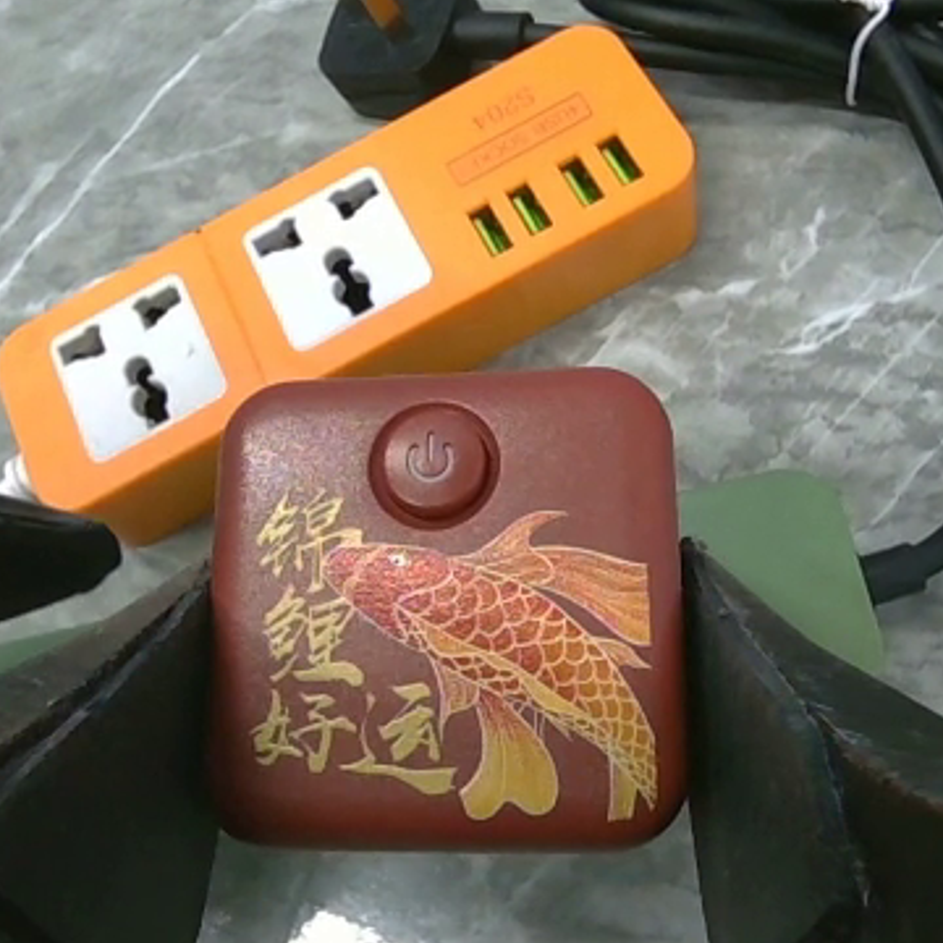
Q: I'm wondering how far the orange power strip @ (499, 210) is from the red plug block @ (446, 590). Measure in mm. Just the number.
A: 122
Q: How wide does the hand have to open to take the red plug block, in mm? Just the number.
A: 54
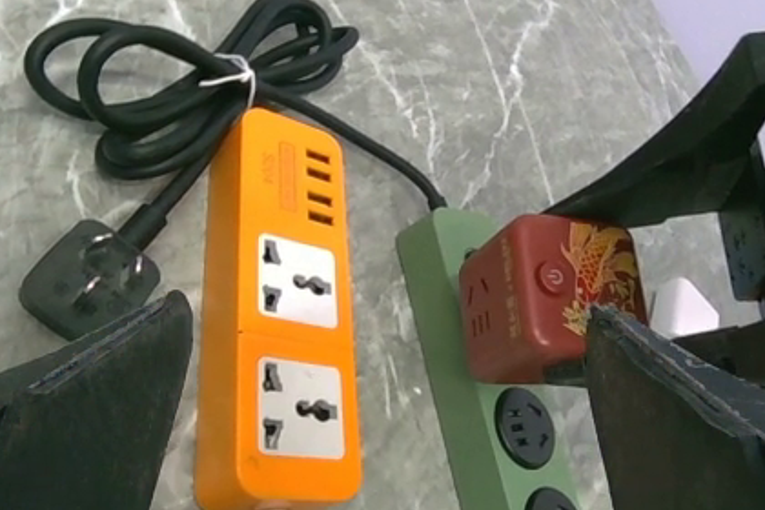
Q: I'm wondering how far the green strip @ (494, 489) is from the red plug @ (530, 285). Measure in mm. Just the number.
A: 96
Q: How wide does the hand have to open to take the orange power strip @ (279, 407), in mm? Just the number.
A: 57
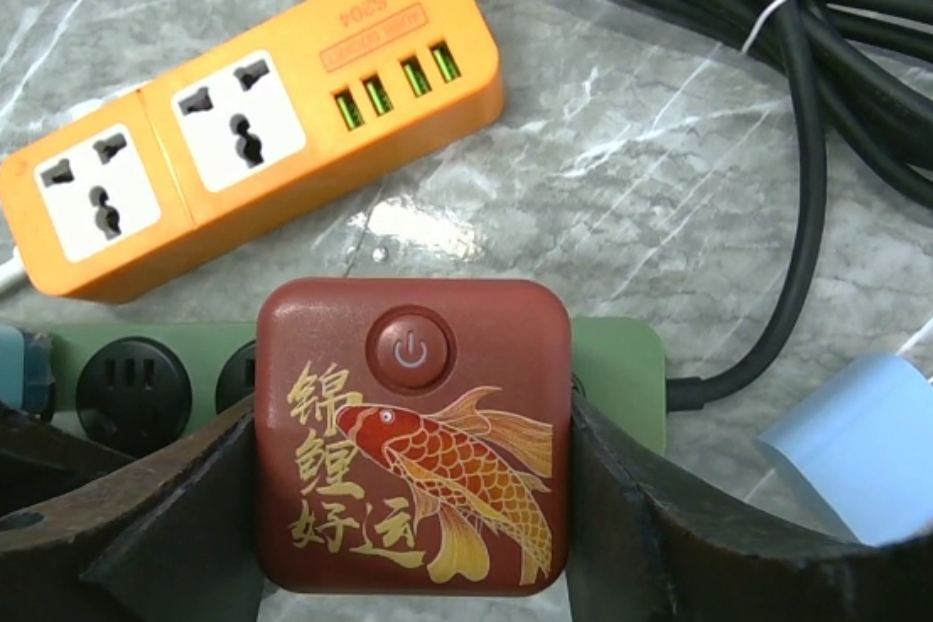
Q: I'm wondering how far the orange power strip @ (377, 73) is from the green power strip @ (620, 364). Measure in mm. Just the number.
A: 110
